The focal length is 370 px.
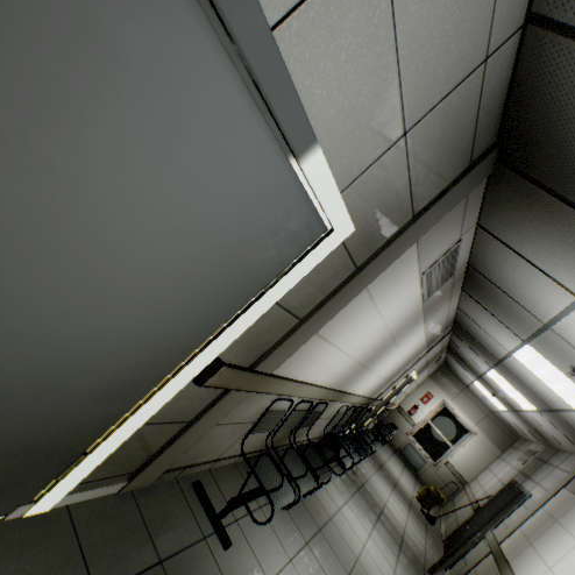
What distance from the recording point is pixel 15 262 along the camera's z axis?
0.95 m

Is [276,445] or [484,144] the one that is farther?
[276,445]

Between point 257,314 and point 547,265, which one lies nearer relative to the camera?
point 257,314

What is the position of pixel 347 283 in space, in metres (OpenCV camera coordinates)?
(0.38, -0.03, 2.37)

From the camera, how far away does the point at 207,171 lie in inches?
43.5

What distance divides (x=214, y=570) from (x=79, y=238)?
2.68 m

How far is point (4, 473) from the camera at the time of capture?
1584mm

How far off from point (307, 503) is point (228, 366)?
3380 millimetres

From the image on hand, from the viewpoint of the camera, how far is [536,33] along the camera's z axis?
154 centimetres

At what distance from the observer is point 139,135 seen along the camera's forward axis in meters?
0.90

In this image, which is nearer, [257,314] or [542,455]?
[257,314]

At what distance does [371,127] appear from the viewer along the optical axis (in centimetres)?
145

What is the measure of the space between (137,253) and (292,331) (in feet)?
4.56

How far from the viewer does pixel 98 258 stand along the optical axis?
1096mm

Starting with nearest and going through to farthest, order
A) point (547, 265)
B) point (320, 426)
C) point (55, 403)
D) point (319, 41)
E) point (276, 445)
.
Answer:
point (319, 41) → point (55, 403) → point (547, 265) → point (276, 445) → point (320, 426)

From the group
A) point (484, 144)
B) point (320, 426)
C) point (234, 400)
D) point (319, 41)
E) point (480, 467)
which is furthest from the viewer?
point (480, 467)

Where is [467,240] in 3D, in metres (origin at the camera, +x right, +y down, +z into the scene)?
(1.74, -0.47, 3.55)

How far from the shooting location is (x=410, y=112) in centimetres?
153

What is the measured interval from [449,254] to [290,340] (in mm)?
1907

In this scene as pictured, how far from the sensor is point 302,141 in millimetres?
1235

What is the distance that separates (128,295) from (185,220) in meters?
0.33

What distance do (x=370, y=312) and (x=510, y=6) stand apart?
7.47ft

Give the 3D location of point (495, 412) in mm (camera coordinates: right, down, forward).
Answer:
(6478, 3855, 11724)
